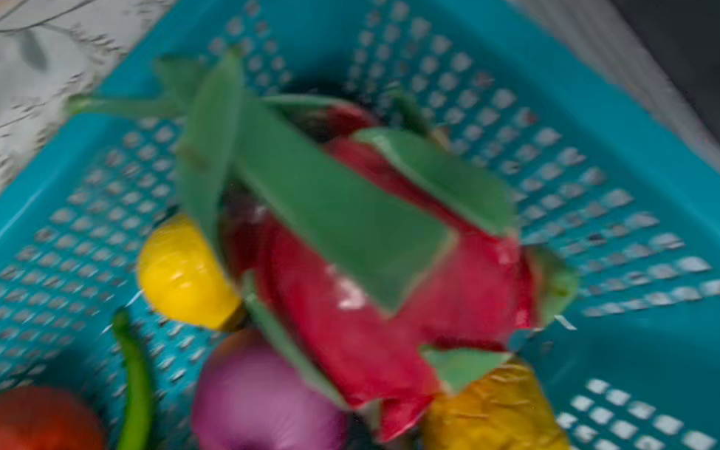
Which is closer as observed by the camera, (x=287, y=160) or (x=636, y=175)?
(x=287, y=160)

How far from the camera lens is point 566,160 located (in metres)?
0.204

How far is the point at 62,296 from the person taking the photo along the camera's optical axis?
229 mm

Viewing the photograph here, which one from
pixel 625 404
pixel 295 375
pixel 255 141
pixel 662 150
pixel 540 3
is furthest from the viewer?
pixel 540 3

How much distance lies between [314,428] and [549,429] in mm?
91

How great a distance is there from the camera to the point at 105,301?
0.261 metres

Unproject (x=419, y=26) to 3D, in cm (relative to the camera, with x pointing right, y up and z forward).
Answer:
(2.2, 7.5, 20.6)

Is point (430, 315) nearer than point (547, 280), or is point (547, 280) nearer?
point (430, 315)

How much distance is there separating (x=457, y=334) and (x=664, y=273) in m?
0.101

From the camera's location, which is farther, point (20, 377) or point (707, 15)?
point (707, 15)

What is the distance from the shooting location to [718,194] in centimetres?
18.2

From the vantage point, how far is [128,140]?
7.75 inches

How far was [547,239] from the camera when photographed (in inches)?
9.66

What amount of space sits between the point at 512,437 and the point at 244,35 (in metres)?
0.189

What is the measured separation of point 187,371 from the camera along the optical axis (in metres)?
0.269

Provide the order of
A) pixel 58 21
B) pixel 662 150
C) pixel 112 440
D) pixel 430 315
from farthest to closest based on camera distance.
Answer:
pixel 58 21, pixel 112 440, pixel 662 150, pixel 430 315

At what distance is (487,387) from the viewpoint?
0.220m

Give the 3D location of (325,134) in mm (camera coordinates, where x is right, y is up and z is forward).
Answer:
(-12, 27, 156)

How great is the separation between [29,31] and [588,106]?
0.316 metres

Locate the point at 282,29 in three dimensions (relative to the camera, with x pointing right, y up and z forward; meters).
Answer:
(-0.038, 0.086, 0.228)

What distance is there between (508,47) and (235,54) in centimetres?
11.2

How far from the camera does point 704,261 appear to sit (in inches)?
7.73

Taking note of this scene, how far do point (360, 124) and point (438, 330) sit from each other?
6.4 cm
